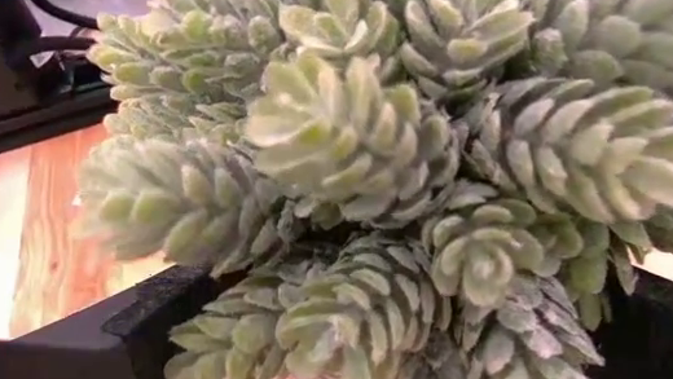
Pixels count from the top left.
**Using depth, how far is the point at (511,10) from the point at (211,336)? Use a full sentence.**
In the real scene, the point at (511,10) and the point at (211,336) are separated by 7.0 cm, point to point.

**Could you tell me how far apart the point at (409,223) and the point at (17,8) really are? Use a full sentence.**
Measured point to point, the point at (409,223) and the point at (17,8) are 31.1 cm apart.

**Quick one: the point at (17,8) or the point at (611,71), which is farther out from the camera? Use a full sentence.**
Comparing the point at (611,71) with the point at (17,8), the object at greater depth is the point at (17,8).

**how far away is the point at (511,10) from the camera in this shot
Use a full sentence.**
From the viewpoint of this photo, the point at (511,10) is 6.0 cm away.

